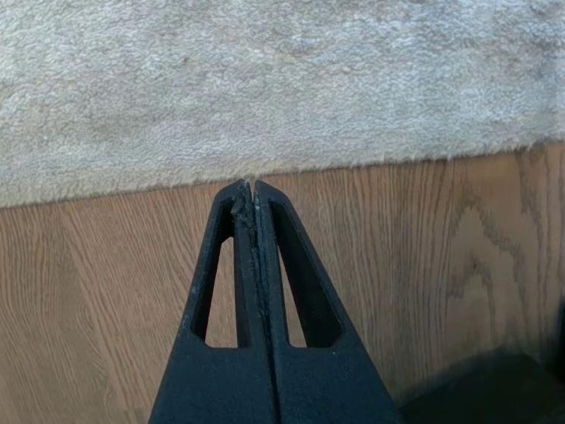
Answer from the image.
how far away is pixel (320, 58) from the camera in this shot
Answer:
42.8 cm
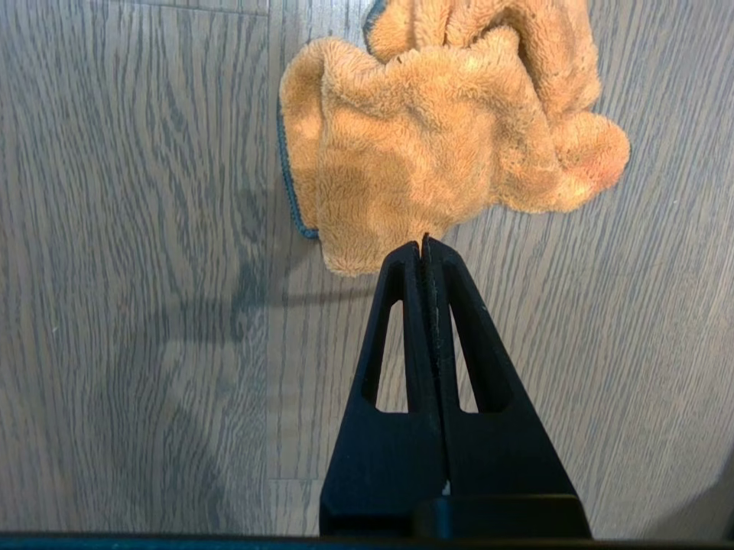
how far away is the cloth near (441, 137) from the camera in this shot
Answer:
23.2 cm
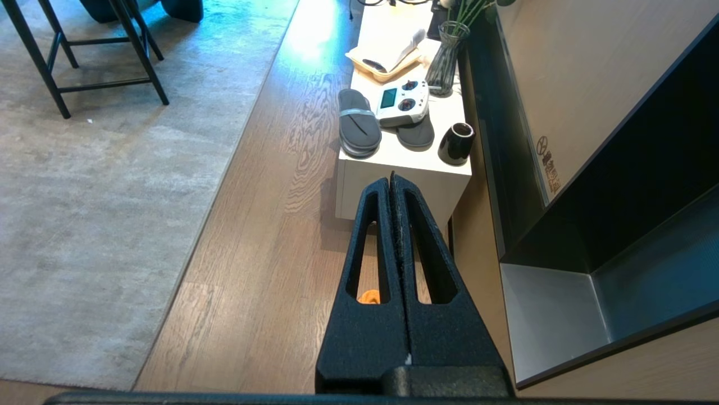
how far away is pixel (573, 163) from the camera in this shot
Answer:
68.3 cm
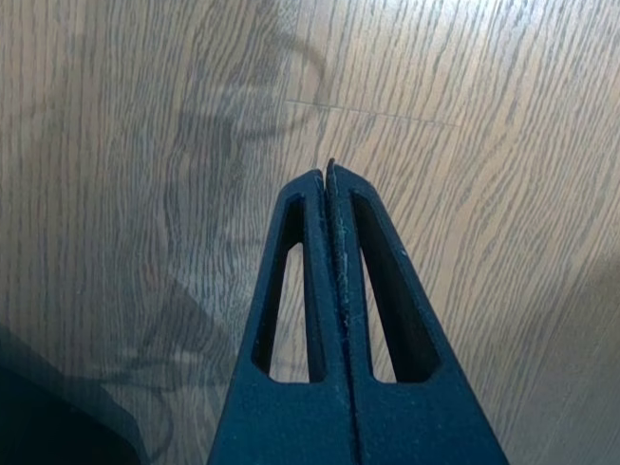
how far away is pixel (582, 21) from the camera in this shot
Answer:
40.8 cm
